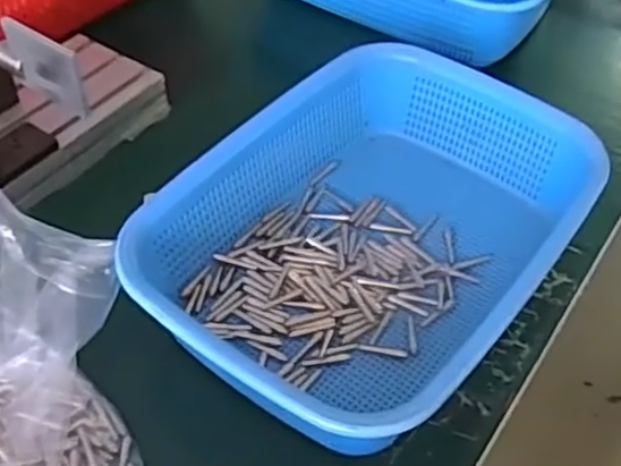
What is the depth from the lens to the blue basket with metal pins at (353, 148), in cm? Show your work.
Opposite edges: (484, 73), (232, 388)
Actual size across the line of sight ≈ 26.1 cm
Size in pixels = √((484 - 232)² + (388 - 73)²) = 403 px
Focal length ≈ 750 px
Depth = focal length · actual size / size in pixels = 750 · 26.1 / 403 = 48.6 cm
